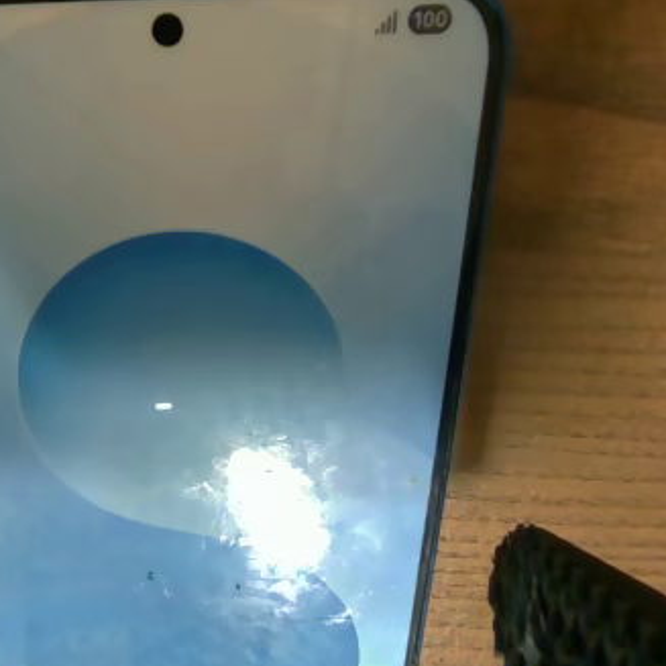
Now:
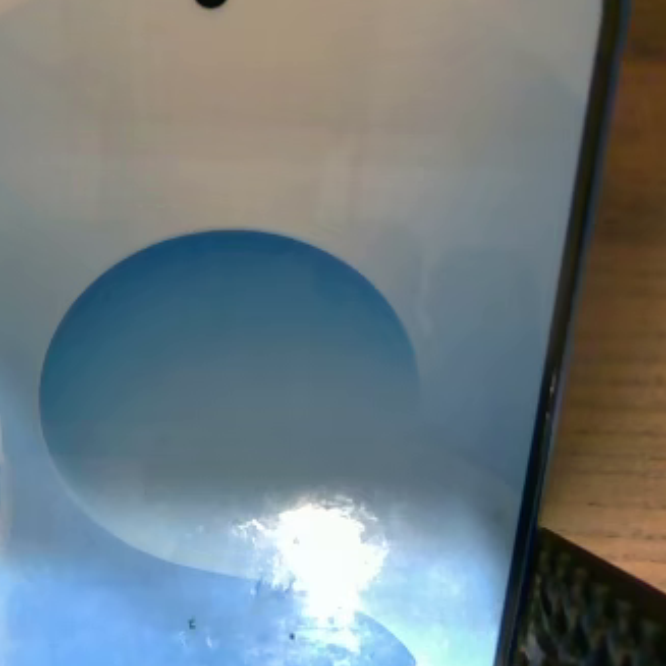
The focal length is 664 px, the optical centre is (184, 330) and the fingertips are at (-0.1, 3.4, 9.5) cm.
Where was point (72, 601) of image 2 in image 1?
[44, 556]
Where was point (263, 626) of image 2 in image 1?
[213, 577]
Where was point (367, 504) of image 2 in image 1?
[303, 468]
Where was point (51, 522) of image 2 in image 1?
[28, 486]
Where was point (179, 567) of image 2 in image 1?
[140, 525]
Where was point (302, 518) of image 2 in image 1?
[246, 480]
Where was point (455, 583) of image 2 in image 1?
[378, 538]
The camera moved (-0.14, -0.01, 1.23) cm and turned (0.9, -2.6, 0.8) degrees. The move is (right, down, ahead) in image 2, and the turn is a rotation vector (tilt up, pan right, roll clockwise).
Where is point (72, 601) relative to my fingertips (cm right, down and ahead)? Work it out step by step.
Same point in image 1: (44, 556)
Lens distortion: small
Corrected for the turn = (44, 556) rotated by (-0.9, 2.6, -0.8) degrees = (78, 567)
Shift in y = 567 - 601 = -34 px
Pixels from centre = 567 - 330 = 237 px
Depth = (focal length * move down - pixels from centre * move ahead) / shift = (664 * (-0.01) - 237 * 1.23) / (-34) = (-6.64 - 291.51) / (-34) = -298.15 / (-34) = 8.8 cm
Right of the camera = (x - centre x) * depth / focal length = (72 - 184) * 8.8 / 664 = -1.5 cm
Down from the camera = (y - centre y) * depth / focal length = (601 - 330) * 8.8 / 664 = 3.6 cm
From the fingertips = (right, down, depth) - fingertips = (-1.5, 3.6, 8.8) - (-0.1, 3.4, 9.5) = (-1.4, 0.2, -0.7) cm
Would the fingertips close on that exact spot? yes
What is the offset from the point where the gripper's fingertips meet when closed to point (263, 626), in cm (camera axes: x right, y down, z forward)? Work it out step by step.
Same point in image 1: (213, 577)
Lens distortion: small
Corrected for the turn = (213, 577) rotated by (-0.9, 2.6, -0.8) degrees = (247, 589)
Shift in y = 589 - 626 = -37 px
Pixels from centre = 589 - 330 = 259 px
Depth = (focal length * move down - pixels from centre * move ahead) / shift = (664 * (-0.01) - 259 * 1.23) / (-37) = (-6.64 - 318.57) / (-37) = -325.21 / (-37) = 8.8 cm
Right of the camera = (x - centre x) * depth / focal length = (263 - 184) * 8.8 / 664 = 1.0 cm
Down from the camera = (y - centre y) * depth / focal length = (626 - 330) * 8.8 / 664 = 3.9 cm
From the fingertips = (right, down, depth) - fingertips = (1.0, 3.9, 8.8) - (-0.1, 3.4, 9.5) = (1.1, 0.5, -0.7) cm
Would the fingertips close on that exact spot? yes
